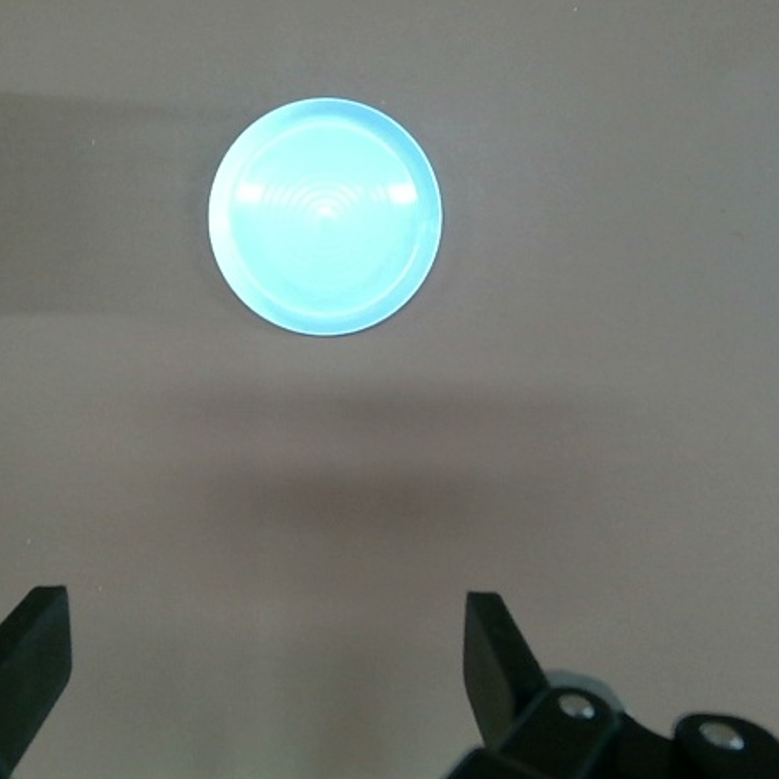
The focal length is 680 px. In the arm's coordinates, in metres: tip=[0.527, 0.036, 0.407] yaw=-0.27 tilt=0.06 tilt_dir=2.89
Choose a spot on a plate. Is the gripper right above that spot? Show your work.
Plate: at (323, 199)
Spot straight below the gripper: (327, 376)
Gap right in the picture ≈ -0.001 m
Gap up in the picture ≈ 0.146 m
Picture right, in the arm's axes = (cos(yaw), sin(yaw)) = (cos(-0.27), sin(-0.27)) = (0.964, -0.267)
Picture up, in the arm's axes = (-sin(yaw), cos(yaw)) = (0.267, 0.964)
Move = gap right · picture right + gap up · picture up = -0.001 · (0.964, -0.267) + 0.146 · (0.267, 0.964) = (0.038, 0.141) m
Target = tip + move = (0.527, 0.036) + (0.038, 0.141) = (0.565, 0.177) m
Distance to move = √(0.038² + 0.141²) = 0.146 m
Lined up (within 0.02 m)? 0.146 ≥ 0.02, so no
